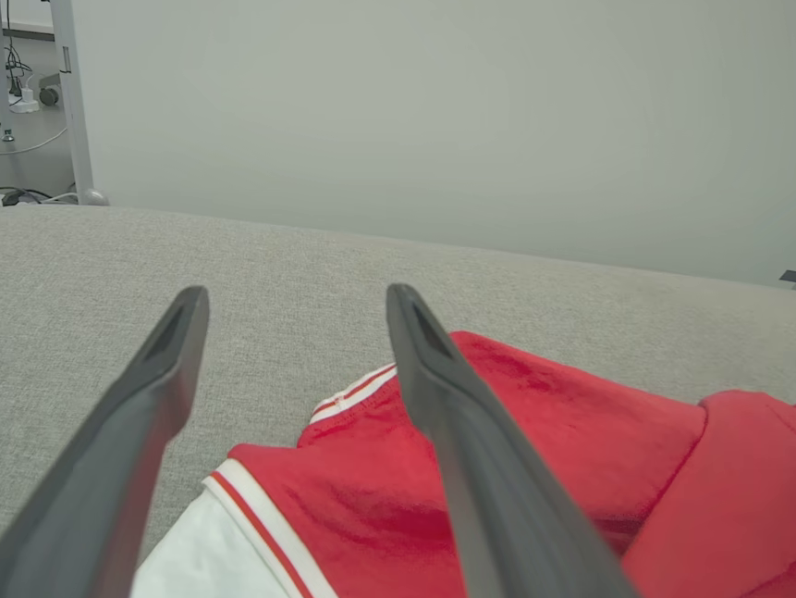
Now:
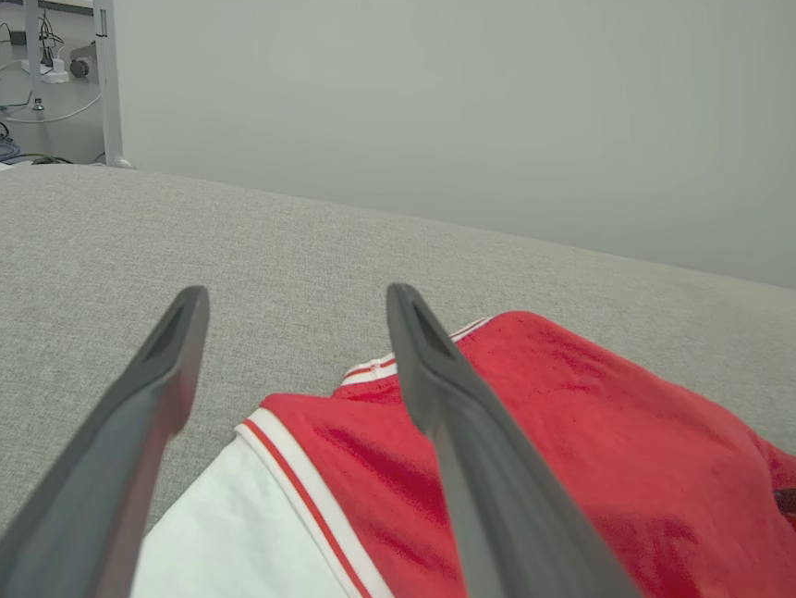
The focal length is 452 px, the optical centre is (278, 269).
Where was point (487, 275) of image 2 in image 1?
[453, 294]
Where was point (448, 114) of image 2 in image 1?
[411, 132]
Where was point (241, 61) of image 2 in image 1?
[206, 91]
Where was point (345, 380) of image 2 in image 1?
[313, 417]
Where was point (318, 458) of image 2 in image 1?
[287, 501]
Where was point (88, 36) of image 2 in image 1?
[54, 67]
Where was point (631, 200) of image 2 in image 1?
[593, 204]
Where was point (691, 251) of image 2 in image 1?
[654, 249]
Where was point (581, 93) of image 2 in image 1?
[537, 106]
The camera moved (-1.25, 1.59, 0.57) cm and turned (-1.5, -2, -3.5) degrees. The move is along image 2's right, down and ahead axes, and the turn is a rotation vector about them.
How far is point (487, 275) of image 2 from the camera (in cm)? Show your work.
Same point in image 1: (453, 294)
Lens distortion: small
Without the rotation = (453, 294) rotated by (1.5, 2, 3.5) degrees = (470, 294)
Disparity in y = 294 - 275 = 19 px
Pixels from centre = 294 - 269 = 25 px
Depth = (focal length × move down - pixels from centre × move ahead) / disparity = (452 × 1.59 - 25 × 0.57) / 19 = (718.68 - 14.25) / 19 = 704.43 / 19 = 37.1 cm
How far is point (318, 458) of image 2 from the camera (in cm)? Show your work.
Same point in image 1: (287, 501)
Lens distortion: small
Without the rotation = (287, 501) rotated by (1.5, 2, 3.5) degrees = (289, 487)
Disparity in x = 289 - 318 = -29 px
Pixels from centre = 289 - 278 = 11 px
Depth = (focal length × move right - pixels from centre × move ahead) / disparity = (452 × (-1.25) - 11 × 0.57) / (-29) = (-565 - 6.27) / (-29) = -571.27 / (-29) = 19.7 cm
